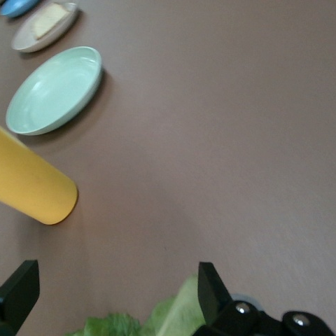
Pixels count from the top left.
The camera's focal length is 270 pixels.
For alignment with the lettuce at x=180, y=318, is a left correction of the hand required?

nope

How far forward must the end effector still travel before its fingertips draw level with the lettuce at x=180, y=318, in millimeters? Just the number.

19

